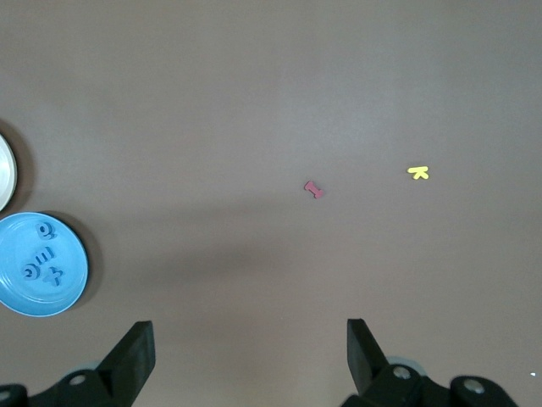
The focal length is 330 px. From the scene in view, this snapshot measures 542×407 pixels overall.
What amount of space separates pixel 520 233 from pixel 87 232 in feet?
2.580

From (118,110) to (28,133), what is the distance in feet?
0.576

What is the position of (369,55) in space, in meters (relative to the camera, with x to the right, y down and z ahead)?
(0.163, -0.252, 0.550)

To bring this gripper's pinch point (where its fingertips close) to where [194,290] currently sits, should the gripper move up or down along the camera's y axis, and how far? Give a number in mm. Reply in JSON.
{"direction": "down", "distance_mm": 102}

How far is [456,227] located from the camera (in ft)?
1.897

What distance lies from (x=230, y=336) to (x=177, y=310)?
0.371 feet

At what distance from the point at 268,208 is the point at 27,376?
593 millimetres

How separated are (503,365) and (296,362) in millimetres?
387

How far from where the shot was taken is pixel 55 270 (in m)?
0.612

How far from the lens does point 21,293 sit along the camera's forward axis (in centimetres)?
61.9

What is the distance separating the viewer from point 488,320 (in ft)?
1.963

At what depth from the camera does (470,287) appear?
0.591 meters

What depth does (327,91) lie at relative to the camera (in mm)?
560

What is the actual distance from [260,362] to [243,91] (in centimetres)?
50.4

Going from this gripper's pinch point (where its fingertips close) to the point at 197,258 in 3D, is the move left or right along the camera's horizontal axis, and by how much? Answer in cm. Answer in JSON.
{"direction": "left", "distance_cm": 12.9}

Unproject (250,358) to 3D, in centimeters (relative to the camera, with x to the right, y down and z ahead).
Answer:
(-4.4, 29.6, 63.1)

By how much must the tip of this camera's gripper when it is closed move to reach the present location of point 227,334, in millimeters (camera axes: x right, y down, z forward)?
(-77, 188, 462)

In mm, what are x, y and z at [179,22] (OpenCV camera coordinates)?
(-158, -309, 551)

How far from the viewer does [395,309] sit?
0.604 m

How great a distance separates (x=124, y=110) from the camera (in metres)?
0.578

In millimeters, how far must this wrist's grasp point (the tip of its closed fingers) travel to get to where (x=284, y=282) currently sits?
453

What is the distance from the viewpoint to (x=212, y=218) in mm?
598
